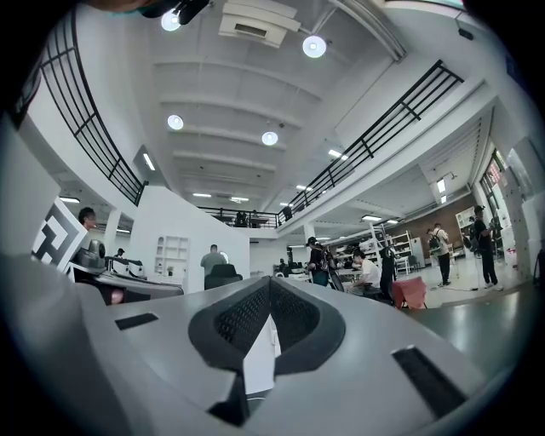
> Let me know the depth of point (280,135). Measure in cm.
About 502 centimetres
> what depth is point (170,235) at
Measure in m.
About 3.21 metres
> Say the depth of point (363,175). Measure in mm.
About 2256 millimetres
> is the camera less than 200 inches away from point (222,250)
Yes
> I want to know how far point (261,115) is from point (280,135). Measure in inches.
About 49 inches
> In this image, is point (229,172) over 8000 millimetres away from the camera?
No
